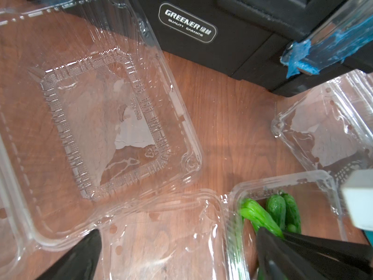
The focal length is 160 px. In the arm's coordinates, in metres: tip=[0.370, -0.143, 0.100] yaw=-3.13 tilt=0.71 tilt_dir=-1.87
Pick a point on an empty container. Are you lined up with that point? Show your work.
Empty container: at (185, 116)
Where the gripper would land if it went straight down: (162, 205)
Offset right in the image: about 0.027 m
Offset up in the image: about 0.099 m
Image right, in the arm's axes = (cos(yaw), sin(yaw)) = (cos(-3.13), sin(-3.13)) = (-1.000, -0.012)
Image up, in the arm's axes = (-sin(yaw), cos(yaw)) = (0.012, -1.000)
Move = offset right * image right + offset up * image up = 0.027 * (-1.000, -0.012) + 0.099 * (0.012, -1.000) = (-0.026, -0.099) m
New position = tip + move = (0.370, -0.143) + (-0.026, -0.099) = (0.344, -0.242) m
Length of the move = sqrt((-0.026)^2 + (-0.099)^2) = 0.102 m
Lined up (within 0.02 m)? 0.102 >= 0.02, so no
